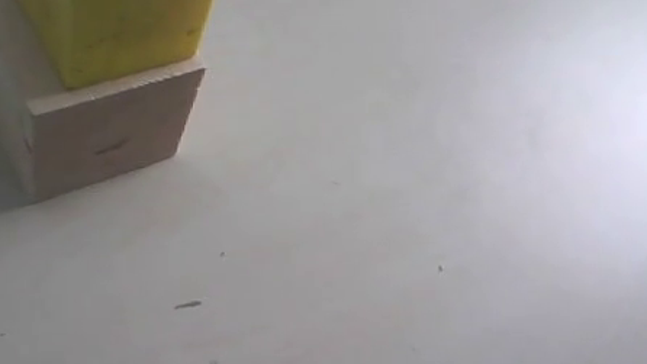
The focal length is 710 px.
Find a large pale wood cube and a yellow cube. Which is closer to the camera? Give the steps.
Large pale wood cube: pixel (68, 139), depth: about 31.5 cm
Yellow cube: pixel (126, 16), depth: about 26.9 cm
Depths: 26.9 < 31.5
Closer: yellow cube
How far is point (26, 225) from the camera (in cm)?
34.9
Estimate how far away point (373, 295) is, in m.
0.399
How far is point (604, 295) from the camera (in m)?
0.453
